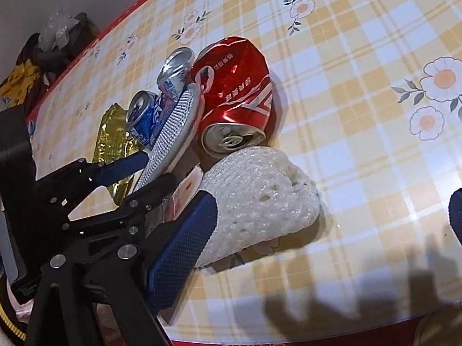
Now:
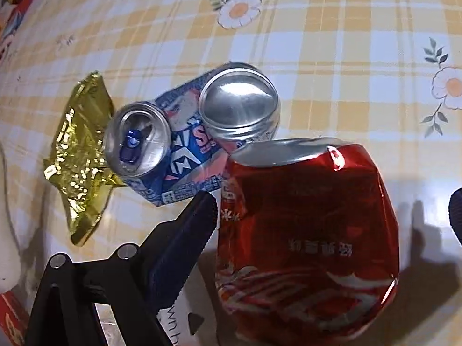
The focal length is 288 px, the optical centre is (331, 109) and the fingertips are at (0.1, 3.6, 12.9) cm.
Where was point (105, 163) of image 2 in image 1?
[132, 137]
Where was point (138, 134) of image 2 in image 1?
[148, 104]
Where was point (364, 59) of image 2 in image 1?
[254, 20]
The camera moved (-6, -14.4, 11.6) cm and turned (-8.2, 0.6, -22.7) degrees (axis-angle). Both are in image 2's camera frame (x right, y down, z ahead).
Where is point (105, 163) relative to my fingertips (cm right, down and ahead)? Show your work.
In image 1: (132, 137)
Lens distortion: too large to triangulate
Depth ≈ 16.5 cm
Right of the camera ≈ -17.1 cm
Down from the camera ≈ 4.2 cm
From the fingertips = (right, down, depth) − fingertips = (-17.1, 4.2, 16.5) − (0.1, 3.6, 12.9) = (-17.2, 0.6, 3.6) cm
If I closed now, would that point be between the fingertips? no
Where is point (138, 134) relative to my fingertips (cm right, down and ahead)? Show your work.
In image 1: (148, 104)
Lens distortion: too large to triangulate
Depth ≈ 15.6 cm
Right of the camera ≈ -12.5 cm
Down from the camera ≈ 1.7 cm
From the fingertips = (right, down, depth) − fingertips = (-12.5, 1.7, 15.6) − (0.1, 3.6, 12.9) = (-12.6, -1.9, 2.7) cm
If I closed now, would that point be between the fingertips? no
